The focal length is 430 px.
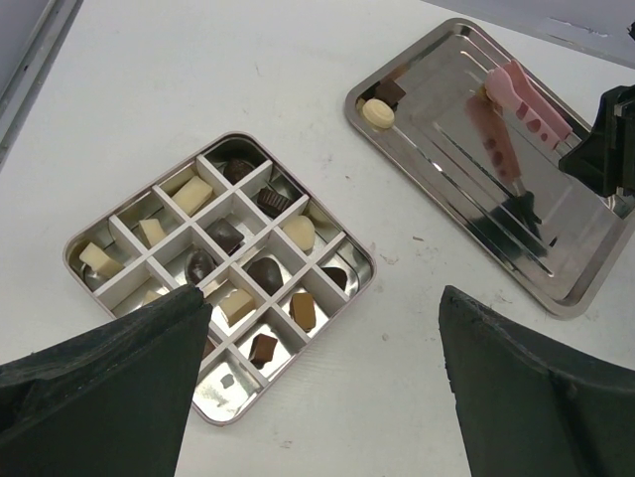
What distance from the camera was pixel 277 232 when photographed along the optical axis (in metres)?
0.358

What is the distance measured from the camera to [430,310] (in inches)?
16.35

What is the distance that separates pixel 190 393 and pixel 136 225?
26.5 centimetres

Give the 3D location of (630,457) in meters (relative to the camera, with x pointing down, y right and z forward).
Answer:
(0.028, 0.040, 0.053)

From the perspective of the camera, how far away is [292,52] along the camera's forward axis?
1.636 ft

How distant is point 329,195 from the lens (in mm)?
440

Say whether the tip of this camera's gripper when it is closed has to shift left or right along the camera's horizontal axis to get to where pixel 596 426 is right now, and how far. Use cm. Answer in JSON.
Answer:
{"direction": "right", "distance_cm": 3.8}

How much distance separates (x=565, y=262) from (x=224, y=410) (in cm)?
38.9

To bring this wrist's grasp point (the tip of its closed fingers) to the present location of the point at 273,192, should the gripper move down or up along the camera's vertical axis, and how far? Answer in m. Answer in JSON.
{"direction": "up", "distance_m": 0.061}

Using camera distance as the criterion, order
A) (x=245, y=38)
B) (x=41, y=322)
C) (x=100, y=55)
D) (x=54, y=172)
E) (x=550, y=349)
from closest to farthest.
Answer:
(x=550, y=349) < (x=41, y=322) < (x=54, y=172) < (x=100, y=55) < (x=245, y=38)

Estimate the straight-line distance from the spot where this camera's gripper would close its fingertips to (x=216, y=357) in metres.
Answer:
0.200

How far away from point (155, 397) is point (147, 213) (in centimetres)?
28.4

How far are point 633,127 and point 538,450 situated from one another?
0.371 m

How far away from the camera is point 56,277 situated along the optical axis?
36.2cm

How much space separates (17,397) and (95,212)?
36.3 cm

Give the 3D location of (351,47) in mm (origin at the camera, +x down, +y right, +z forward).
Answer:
(-231, 42, 520)

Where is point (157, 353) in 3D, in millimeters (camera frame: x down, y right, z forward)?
(29, -40, 108)

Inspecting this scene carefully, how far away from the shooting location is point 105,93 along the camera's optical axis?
1.422 ft

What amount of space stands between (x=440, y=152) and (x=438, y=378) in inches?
9.78

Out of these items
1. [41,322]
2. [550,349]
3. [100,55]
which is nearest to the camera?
[550,349]

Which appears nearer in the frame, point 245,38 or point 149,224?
point 149,224

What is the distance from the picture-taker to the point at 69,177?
39.6 centimetres

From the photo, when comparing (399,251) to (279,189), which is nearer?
(279,189)

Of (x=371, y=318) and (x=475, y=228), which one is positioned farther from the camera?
(x=475, y=228)

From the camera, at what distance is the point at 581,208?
0.501m

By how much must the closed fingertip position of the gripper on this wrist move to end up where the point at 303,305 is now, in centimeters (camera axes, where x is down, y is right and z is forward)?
(3.9, -1.3, 21.9)

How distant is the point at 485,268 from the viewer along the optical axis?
0.445m
